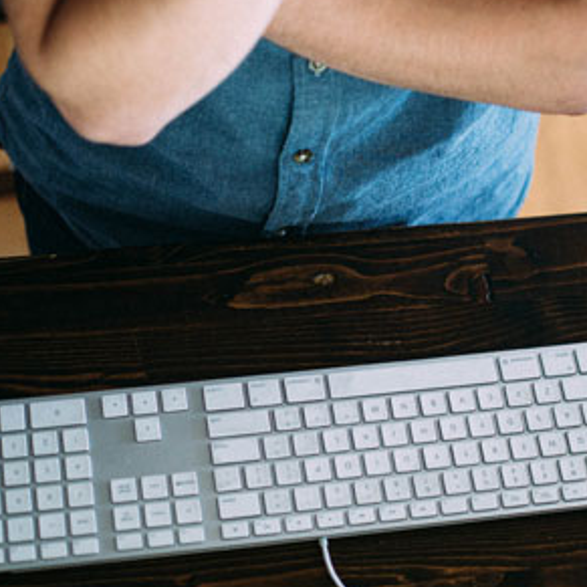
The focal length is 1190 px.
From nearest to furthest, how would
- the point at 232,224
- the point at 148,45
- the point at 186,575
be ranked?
the point at 148,45 < the point at 186,575 < the point at 232,224

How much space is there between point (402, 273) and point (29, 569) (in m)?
0.35

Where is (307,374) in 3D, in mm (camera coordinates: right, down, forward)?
(10, 58, 858)

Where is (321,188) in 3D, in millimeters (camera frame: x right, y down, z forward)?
(23, -85, 970)

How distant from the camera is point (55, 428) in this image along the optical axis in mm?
814

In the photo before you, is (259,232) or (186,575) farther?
(259,232)

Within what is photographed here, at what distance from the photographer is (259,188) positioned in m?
0.96

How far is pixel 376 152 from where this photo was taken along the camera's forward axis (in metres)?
0.97

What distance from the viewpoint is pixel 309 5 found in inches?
30.3

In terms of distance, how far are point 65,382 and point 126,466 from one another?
0.08 meters

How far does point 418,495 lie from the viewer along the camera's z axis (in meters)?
0.83

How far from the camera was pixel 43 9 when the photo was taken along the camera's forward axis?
0.71m

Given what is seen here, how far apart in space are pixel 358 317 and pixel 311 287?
0.04 m

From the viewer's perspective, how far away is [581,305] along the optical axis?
93cm

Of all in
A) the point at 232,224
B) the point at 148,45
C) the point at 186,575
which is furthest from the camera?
the point at 232,224

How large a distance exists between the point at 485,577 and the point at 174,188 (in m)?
0.39

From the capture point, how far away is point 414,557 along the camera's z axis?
2.72 feet

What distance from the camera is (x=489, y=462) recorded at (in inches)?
33.4

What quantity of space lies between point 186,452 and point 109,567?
0.09 metres

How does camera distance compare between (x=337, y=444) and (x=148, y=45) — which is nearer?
(x=148, y=45)

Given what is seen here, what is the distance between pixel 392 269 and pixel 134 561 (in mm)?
297

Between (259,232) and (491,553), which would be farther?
(259,232)

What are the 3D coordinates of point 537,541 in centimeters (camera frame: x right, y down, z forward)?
(17, 17, 85)
